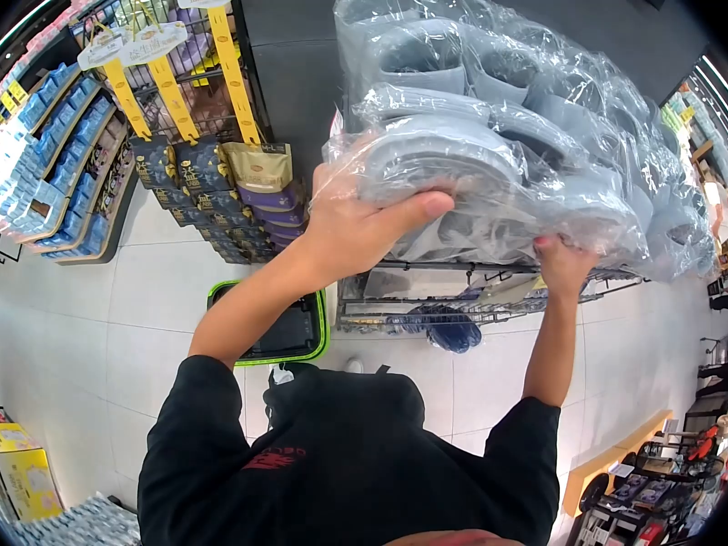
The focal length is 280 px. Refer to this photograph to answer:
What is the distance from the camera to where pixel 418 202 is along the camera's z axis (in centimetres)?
16.2

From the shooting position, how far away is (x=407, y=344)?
1635 millimetres

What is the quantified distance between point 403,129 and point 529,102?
0.943 ft

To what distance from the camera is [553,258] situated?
0.709 feet

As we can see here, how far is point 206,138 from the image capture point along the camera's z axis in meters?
0.604

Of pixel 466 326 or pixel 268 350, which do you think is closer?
pixel 466 326

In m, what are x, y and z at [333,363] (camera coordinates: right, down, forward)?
(-0.167, 0.505, 1.499)

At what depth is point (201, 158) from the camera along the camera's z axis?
0.636 metres

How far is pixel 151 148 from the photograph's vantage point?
0.551m

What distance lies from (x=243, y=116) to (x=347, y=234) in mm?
571

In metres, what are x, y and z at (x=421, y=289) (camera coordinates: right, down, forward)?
(0.132, 0.037, 0.632)

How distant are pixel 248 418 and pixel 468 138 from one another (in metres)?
1.732

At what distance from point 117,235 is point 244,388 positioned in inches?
63.67

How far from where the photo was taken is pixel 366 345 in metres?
1.653

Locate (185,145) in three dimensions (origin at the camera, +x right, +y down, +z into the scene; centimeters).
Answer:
(-49.1, -35.9, 60.2)

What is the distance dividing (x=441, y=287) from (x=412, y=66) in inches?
19.25

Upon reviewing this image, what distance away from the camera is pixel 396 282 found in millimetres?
635

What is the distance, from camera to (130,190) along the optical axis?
1.661 m

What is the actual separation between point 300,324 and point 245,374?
0.458 metres
